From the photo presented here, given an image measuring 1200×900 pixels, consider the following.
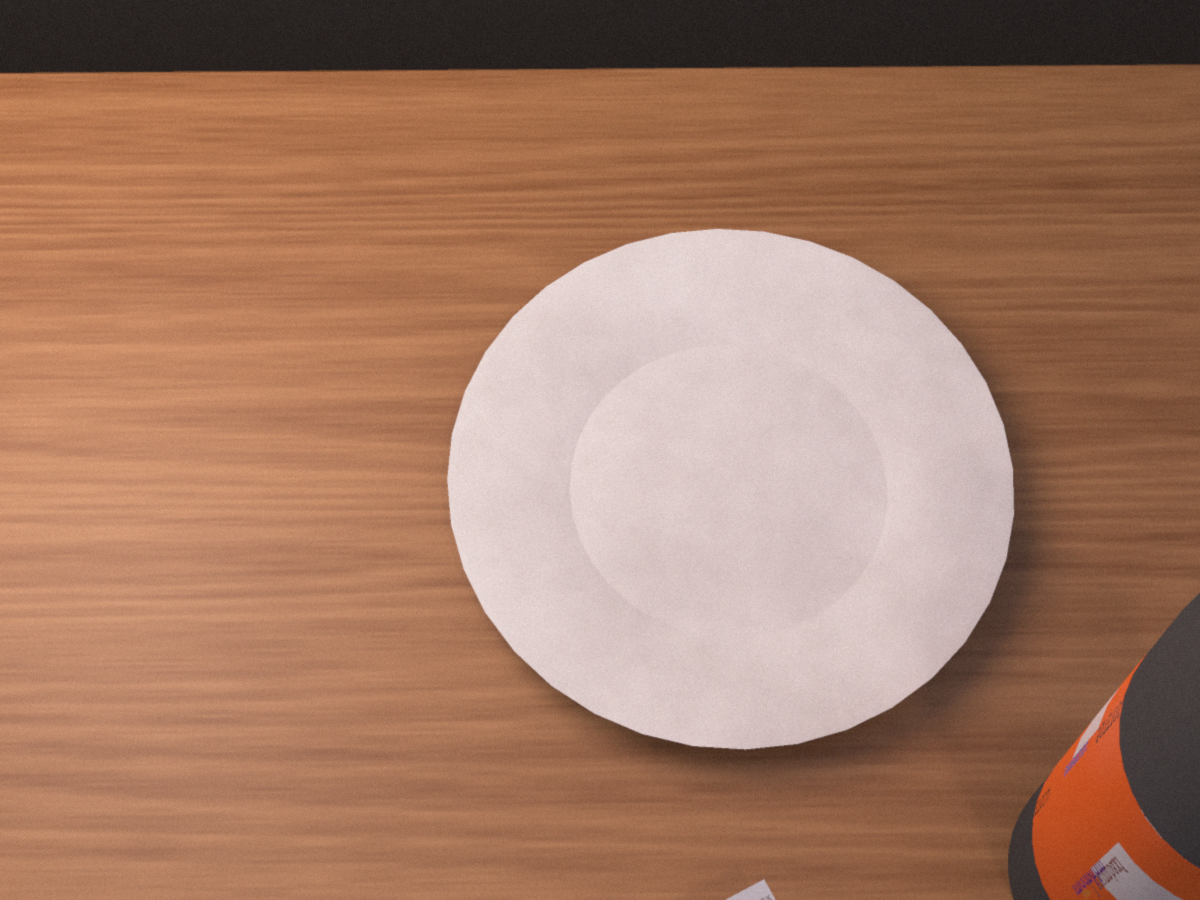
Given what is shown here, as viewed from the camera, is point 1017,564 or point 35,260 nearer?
point 1017,564

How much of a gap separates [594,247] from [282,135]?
0.429 ft

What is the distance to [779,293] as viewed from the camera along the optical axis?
28.58 inches

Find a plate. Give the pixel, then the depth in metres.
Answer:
[730,489], 0.702 metres

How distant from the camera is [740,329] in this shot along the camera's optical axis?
72.5cm

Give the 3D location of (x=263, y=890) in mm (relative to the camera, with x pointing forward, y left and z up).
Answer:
(646, 110, -144)

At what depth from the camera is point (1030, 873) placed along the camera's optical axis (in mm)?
620

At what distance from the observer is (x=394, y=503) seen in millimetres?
703

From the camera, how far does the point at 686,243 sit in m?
0.730

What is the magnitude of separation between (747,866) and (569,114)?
300 mm

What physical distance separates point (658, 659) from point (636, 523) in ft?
0.174

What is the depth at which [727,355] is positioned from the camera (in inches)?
28.49

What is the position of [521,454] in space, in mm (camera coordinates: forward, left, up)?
(699, 28, -2)

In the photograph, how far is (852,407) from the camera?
71.5 centimetres

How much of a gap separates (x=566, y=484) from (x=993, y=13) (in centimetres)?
33.3

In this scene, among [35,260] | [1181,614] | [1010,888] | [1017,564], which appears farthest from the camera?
[35,260]

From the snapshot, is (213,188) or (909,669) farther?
(213,188)

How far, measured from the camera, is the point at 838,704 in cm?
65.9
